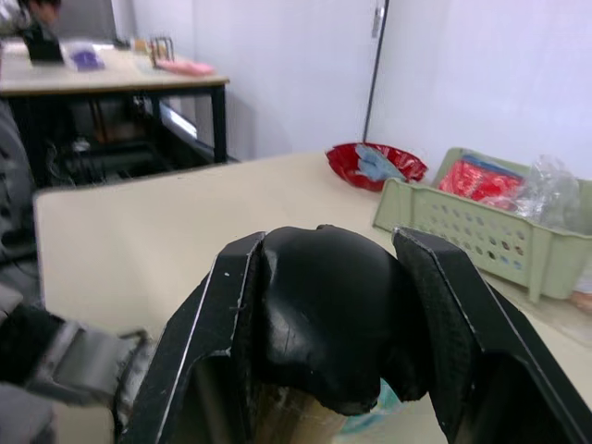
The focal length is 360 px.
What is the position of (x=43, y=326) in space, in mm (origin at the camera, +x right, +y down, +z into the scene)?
(-210, 90, 296)

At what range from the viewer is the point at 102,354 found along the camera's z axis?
305 millimetres

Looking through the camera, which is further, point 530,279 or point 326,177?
point 326,177

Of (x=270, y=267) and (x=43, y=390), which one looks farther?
(x=43, y=390)

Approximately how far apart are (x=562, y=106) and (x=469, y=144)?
0.646 feet

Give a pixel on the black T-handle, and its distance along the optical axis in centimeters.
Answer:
(325, 315), 6.9 centimeters

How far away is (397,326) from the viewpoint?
71 mm

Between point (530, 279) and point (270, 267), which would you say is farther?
point (530, 279)

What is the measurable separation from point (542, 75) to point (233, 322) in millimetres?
853

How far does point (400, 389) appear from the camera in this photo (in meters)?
0.071

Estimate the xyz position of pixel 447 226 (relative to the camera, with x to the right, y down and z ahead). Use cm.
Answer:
(23.5, 1.4, 56.8)

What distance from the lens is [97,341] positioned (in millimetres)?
310

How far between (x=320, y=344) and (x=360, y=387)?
0.034 ft

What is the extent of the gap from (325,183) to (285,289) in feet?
2.469

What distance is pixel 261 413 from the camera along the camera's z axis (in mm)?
76

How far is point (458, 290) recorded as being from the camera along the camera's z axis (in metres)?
0.065

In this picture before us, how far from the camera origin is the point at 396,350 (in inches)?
2.72

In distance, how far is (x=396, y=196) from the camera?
610mm
